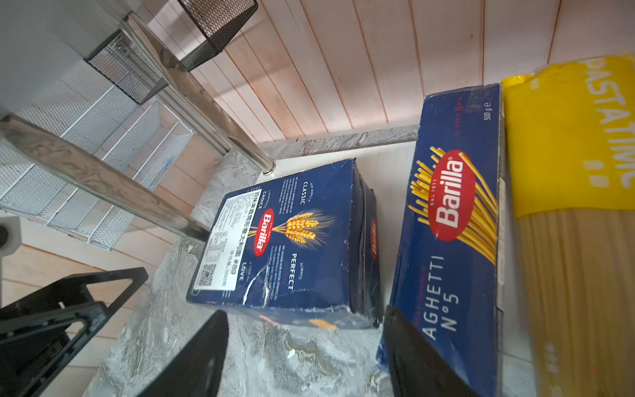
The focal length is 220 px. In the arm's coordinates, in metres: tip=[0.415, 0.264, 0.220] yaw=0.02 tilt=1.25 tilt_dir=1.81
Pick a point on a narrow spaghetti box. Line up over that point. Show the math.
Narrow spaghetti box: pixel (444, 284)
Spot straight below the gripper: (376, 353)
Error right in the image ≈ 0.059 m
Error up in the image ≈ 0.033 m
Image right, in the arm's axes = (cos(yaw), sin(yaw)) = (cos(0.02), sin(0.02)) = (1.000, 0.020)
Image up, in the arm's axes = (-sin(yaw), cos(yaw)) = (-0.020, 1.000)
Move = error right × image right + error up × image up = 0.059 × (1.000, 0.020) + 0.033 × (-0.020, 1.000) = (0.058, 0.034) m
Target = tip + move = (0.415, 0.264) + (0.058, 0.034) = (0.473, 0.298) m
Length of the move = √(0.058² + 0.034²) = 0.067 m
Lined up before the move (within 0.02 m)? 0.067 ≥ 0.02, so no
